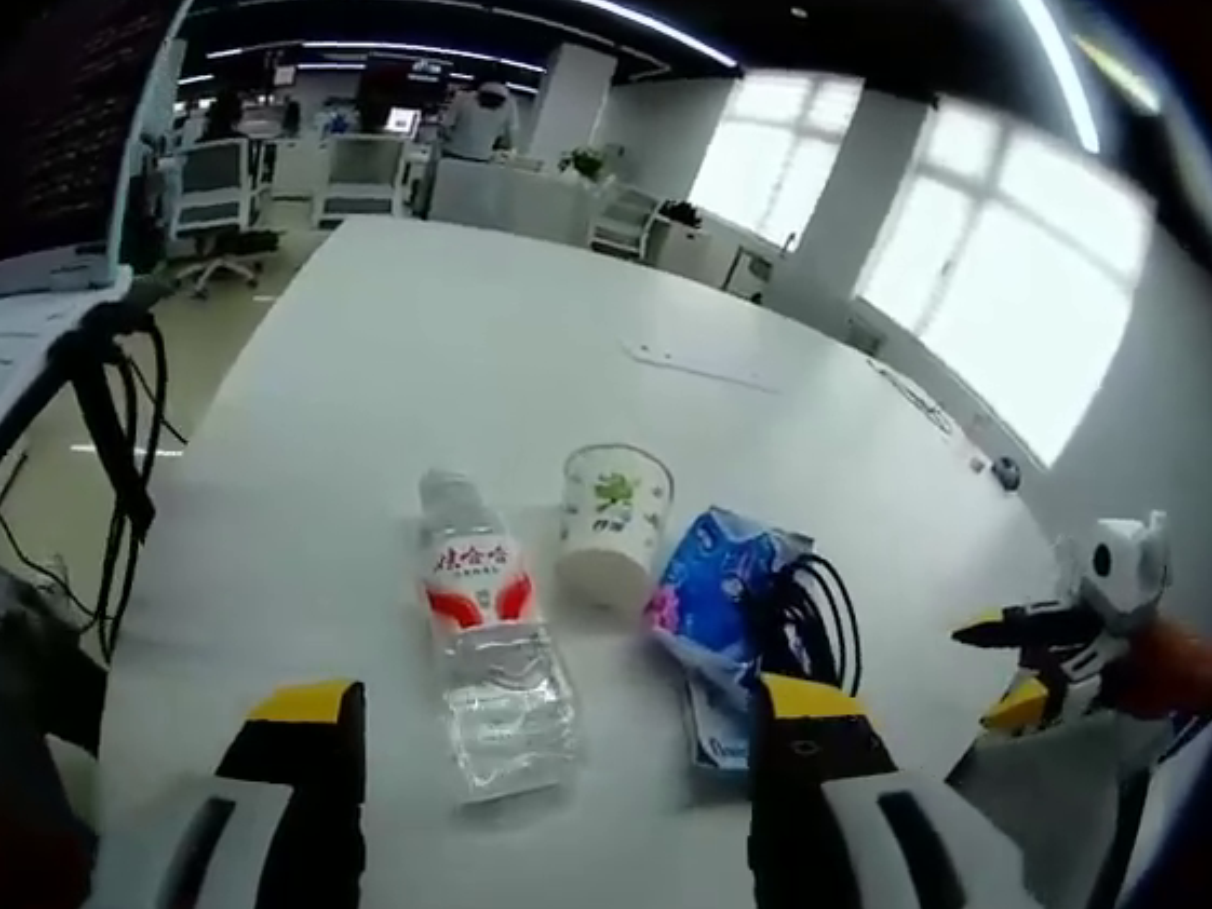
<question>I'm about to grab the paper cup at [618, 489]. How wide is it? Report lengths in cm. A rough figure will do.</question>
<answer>5 centimetres</answer>
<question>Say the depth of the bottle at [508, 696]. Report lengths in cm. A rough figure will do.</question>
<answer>17 centimetres</answer>
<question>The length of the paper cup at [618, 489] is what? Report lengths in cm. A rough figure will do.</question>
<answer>9 centimetres</answer>
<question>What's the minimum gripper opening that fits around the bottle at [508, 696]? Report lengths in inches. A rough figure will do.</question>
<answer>2 inches</answer>
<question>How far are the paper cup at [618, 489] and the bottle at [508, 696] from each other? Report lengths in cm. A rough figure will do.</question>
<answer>13 centimetres</answer>
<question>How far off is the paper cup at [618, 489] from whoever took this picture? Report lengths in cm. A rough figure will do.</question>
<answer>26 centimetres</answer>
